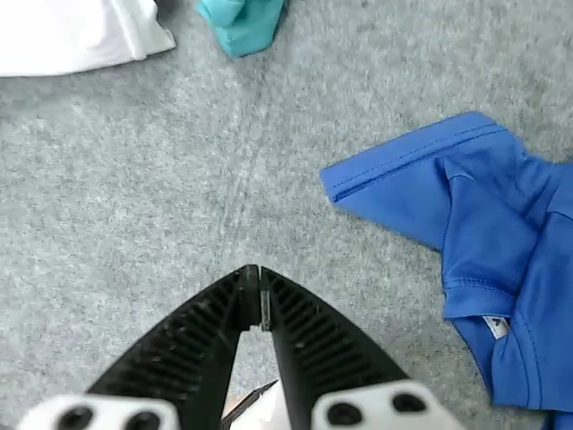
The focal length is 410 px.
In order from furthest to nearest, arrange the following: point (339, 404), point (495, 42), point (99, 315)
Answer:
point (99, 315)
point (495, 42)
point (339, 404)

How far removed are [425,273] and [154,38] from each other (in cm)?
21.2

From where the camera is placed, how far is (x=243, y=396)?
0.847 ft

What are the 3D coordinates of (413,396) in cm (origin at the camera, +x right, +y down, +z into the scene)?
(2.6, 3.5, 7.7)

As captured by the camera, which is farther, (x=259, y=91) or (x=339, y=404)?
(x=259, y=91)

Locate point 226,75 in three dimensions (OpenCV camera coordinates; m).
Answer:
(-0.030, -0.082, 0.249)

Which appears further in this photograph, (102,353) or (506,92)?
(102,353)

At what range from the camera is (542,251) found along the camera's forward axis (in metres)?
0.23

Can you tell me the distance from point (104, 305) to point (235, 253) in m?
0.09

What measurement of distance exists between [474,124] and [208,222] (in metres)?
0.17

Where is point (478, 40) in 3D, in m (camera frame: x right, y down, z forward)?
(0.117, -0.098, 0.237)

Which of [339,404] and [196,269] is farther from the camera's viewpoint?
[196,269]

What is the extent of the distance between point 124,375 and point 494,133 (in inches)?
9.21

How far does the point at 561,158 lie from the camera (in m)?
0.24

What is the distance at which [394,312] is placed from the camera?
0.25m

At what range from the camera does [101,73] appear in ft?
0.84

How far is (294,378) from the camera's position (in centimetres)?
8.7

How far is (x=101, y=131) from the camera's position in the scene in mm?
258

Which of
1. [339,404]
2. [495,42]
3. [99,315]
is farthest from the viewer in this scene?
[99,315]

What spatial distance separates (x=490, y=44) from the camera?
0.777 feet

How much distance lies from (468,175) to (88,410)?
22.8 cm

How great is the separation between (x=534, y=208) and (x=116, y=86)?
0.860 ft

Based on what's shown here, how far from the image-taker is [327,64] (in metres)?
0.24
